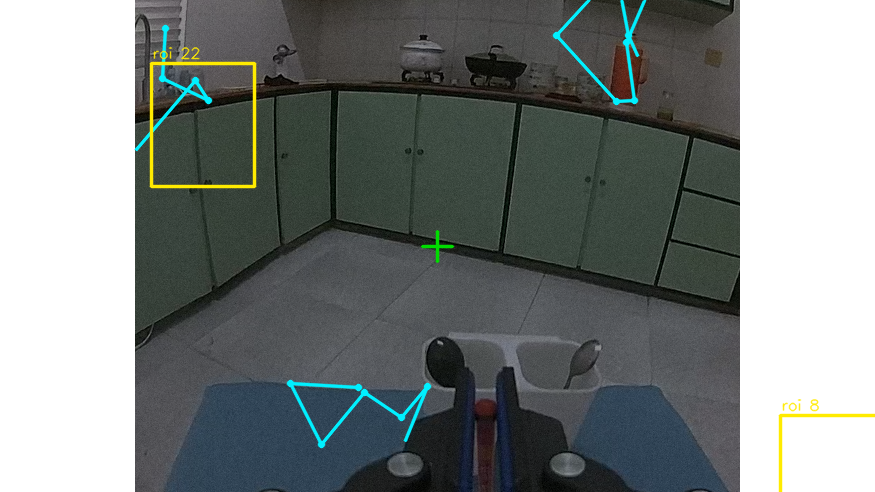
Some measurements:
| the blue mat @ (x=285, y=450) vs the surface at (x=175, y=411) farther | the surface at (x=175, y=411) |
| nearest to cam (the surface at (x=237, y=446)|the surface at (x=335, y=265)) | the surface at (x=237, y=446) |
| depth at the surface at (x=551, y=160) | 1.76 m |
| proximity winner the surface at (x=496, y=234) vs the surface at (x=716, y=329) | the surface at (x=716, y=329) |
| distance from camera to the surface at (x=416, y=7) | 2.28 m |
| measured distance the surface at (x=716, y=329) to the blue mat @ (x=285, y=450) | 1.77 m |
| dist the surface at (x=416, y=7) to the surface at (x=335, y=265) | 1.55 m |
